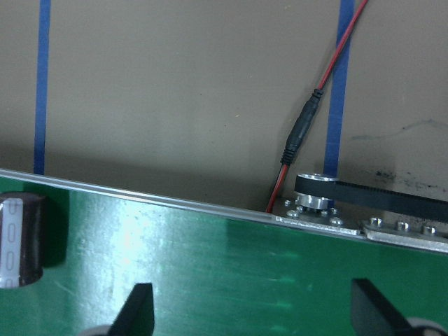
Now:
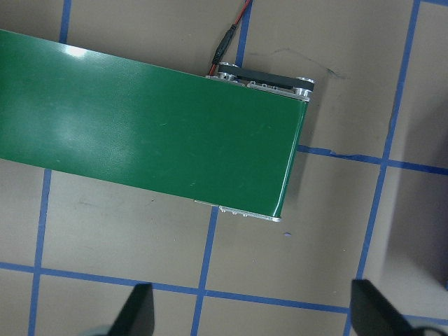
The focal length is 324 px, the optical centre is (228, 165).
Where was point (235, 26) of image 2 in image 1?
[320, 92]
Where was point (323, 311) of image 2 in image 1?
out of view
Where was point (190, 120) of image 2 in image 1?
[246, 306]
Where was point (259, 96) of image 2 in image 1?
[396, 253]
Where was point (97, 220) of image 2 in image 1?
out of view
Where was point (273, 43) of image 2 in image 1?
[398, 112]
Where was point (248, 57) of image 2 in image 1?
[349, 143]
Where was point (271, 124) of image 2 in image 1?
[428, 313]
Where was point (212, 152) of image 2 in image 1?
out of view
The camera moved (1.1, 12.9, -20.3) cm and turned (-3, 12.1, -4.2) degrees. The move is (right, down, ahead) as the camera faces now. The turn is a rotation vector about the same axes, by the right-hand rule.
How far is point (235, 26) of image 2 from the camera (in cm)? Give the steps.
Match in image 1: (320, 92)
Lens distortion: small
With the camera's turn undone = (320, 92) rotated by (3, -12.1, 4.2) degrees = (255, 81)
Parallax in y = 81 − 26 = 55 px
Pixels from centre = 81 − 165 = -84 px
Depth = (focal length × move down − pixels from centre × move ahead) / parallax = (324 × 12.9 − (-84) × (-20.3)) / 55 = (4179.6 − 1705.2) / 55 = 2474.4 / 55 = 45.0 cm
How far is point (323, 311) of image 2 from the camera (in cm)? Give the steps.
Match in image 1: out of view, so can't triangulate
Depth by eye ≈ 50.8 cm
